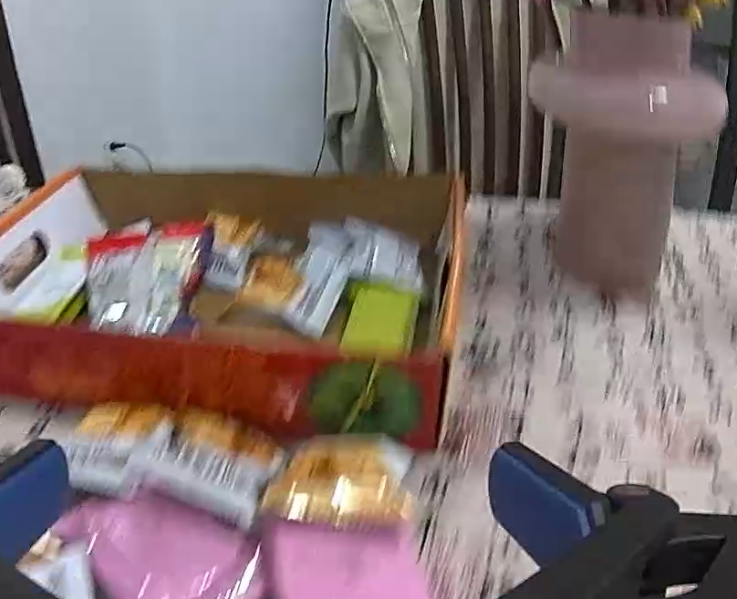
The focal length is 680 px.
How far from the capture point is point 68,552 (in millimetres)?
255

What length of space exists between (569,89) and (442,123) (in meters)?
0.809

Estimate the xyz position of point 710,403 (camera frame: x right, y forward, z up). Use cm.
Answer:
(20.2, 36.0, -6.0)

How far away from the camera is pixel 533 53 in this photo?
3.752 ft

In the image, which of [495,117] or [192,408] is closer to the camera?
[192,408]

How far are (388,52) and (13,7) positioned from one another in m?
0.741

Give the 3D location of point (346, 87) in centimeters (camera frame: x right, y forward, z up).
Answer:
(-3.5, 116.9, 37.5)

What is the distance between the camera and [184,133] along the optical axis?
1.848 metres

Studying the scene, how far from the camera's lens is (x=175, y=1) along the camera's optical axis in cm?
164.9

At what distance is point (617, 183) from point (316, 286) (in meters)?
0.213

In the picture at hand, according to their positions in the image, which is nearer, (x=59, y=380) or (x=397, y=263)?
(x=59, y=380)

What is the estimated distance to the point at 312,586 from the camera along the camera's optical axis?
23.9 cm

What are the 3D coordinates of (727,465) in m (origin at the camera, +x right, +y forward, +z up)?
(0.192, 0.317, -0.087)

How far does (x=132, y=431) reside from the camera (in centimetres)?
30.4

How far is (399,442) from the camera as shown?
1.071 feet

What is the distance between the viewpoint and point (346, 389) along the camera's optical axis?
31.4cm

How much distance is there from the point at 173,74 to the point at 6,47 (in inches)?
29.12

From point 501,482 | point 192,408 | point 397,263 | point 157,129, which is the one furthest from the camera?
point 157,129

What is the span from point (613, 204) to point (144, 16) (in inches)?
62.88

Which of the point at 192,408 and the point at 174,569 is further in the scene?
the point at 192,408

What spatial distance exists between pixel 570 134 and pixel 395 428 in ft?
0.813

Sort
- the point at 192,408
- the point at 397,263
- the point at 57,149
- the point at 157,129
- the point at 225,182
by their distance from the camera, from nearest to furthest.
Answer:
the point at 192,408, the point at 397,263, the point at 225,182, the point at 57,149, the point at 157,129

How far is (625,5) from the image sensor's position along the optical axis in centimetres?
38.9
